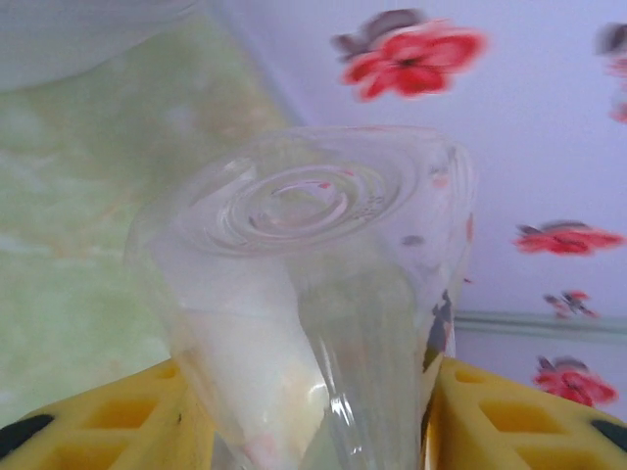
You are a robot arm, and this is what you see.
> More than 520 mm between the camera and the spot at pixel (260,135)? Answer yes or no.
No.
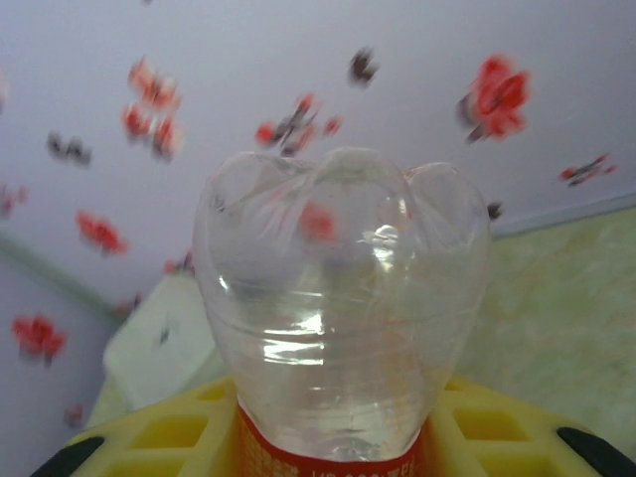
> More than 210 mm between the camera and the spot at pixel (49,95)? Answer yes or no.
Yes.
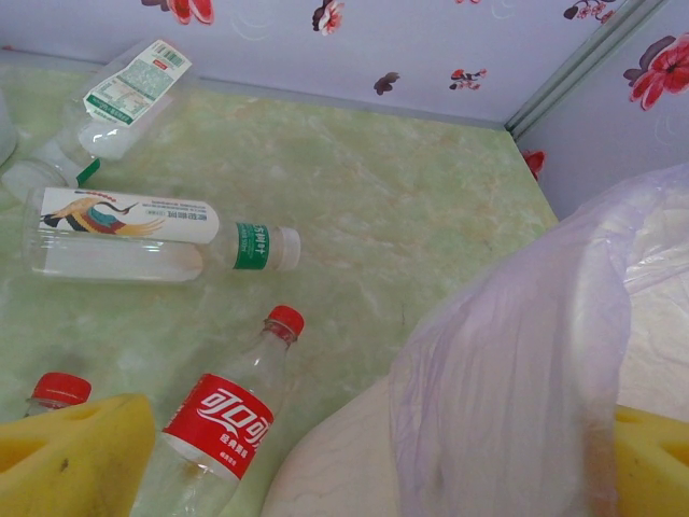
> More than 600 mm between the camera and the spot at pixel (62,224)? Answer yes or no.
No.
